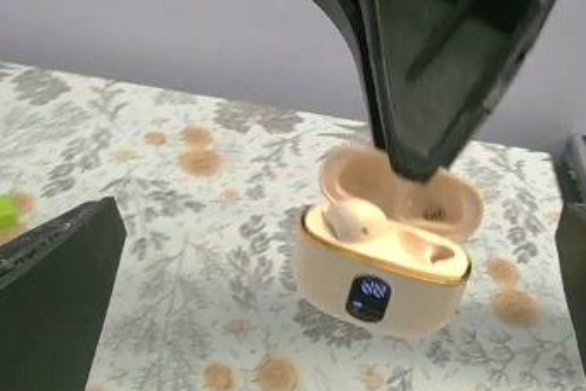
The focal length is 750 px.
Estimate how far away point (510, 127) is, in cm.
82.5
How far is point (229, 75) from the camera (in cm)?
80.6
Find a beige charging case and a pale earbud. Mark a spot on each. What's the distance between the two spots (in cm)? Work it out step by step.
Beige charging case: at (386, 284), depth ≈ 21.9 cm
Pale earbud: at (360, 224), depth ≈ 21.8 cm
Offset in the image plane ≈ 1.9 cm
Depth offset = 21.9 − 21.8 = 0.1 cm
Distance = √(offset in the image plane² + depth offset²) = √(1.9² + 0.1²) = 1.9 cm
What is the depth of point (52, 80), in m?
0.754
